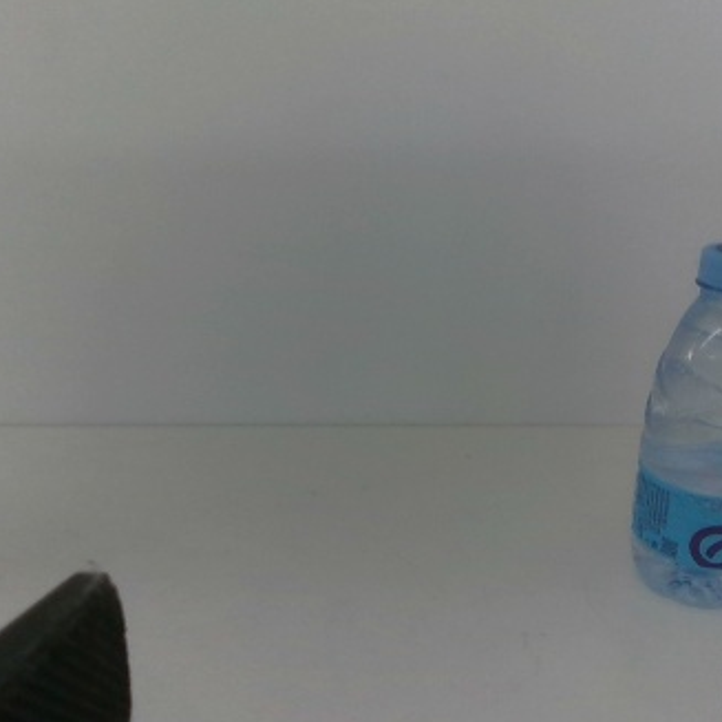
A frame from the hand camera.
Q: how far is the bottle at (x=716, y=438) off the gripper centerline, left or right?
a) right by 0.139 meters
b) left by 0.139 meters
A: a
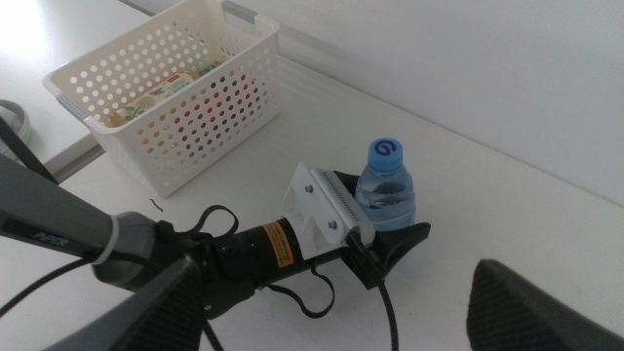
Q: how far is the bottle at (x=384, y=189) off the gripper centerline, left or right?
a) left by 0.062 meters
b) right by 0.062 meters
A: b
